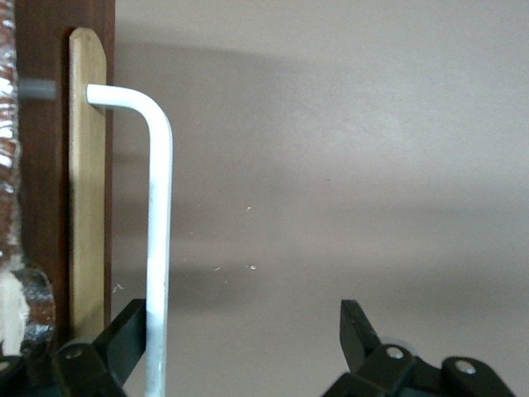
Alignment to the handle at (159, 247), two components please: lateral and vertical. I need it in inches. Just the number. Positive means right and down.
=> (-1.3, -1.8)
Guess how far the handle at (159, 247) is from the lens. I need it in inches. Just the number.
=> 5.2
